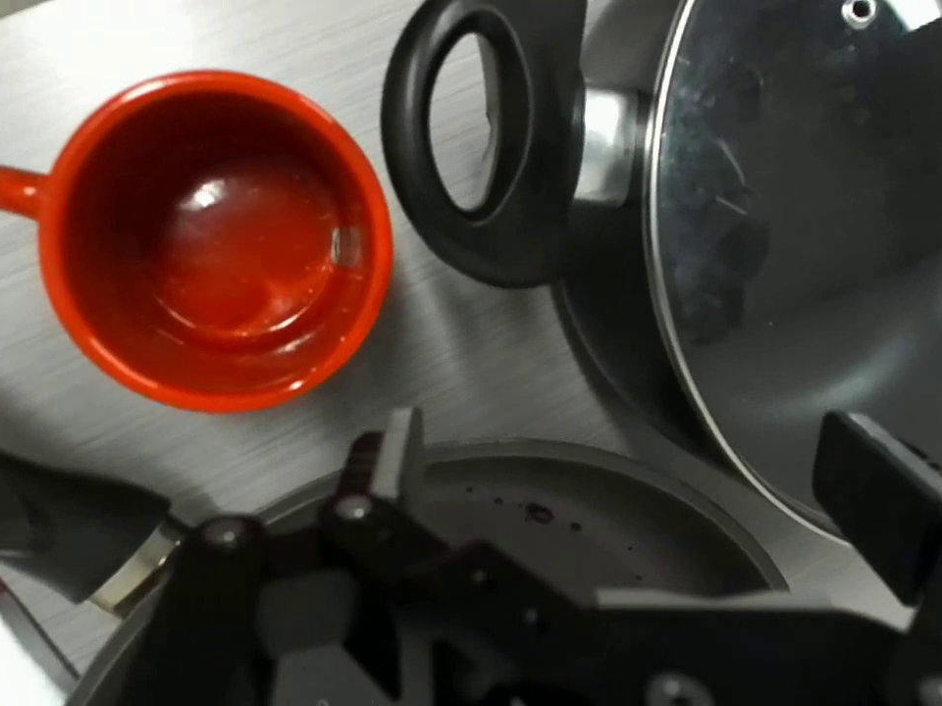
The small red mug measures 9 cm across.
